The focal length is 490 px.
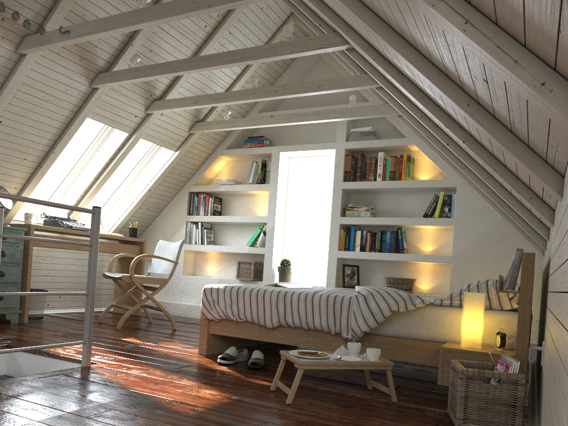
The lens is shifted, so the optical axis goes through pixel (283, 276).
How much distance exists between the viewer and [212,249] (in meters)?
5.28

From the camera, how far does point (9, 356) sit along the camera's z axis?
2.97 meters

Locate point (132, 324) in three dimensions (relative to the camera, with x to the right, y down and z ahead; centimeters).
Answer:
(-137, 43, 439)

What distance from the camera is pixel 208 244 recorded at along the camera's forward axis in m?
5.39

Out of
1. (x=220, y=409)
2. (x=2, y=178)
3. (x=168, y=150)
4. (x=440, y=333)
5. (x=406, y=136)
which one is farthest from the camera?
(x=168, y=150)

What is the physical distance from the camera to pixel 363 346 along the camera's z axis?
262 cm

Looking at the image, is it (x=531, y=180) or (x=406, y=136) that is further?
(x=406, y=136)

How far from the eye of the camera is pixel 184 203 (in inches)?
216

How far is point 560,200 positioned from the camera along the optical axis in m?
1.31

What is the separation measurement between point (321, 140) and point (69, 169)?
8.12ft

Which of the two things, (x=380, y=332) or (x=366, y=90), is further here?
(x=366, y=90)

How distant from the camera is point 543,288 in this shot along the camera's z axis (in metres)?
2.80

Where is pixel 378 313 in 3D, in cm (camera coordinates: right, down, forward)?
(47, 18, 244)

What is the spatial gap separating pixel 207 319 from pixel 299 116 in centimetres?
214

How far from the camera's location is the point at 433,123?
2603 millimetres

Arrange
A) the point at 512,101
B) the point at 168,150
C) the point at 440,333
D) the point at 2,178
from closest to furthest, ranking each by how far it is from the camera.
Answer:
the point at 512,101 < the point at 440,333 < the point at 2,178 < the point at 168,150

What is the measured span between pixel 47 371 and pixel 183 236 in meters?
2.85

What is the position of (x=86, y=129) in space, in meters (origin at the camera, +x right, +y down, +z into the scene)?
(-1.77, -1.32, 4.38)

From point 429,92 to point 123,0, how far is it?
8.19 feet

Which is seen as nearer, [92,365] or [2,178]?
[92,365]

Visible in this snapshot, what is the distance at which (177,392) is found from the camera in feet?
6.93

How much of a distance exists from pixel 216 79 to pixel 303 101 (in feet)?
3.34

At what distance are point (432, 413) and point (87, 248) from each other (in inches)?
140
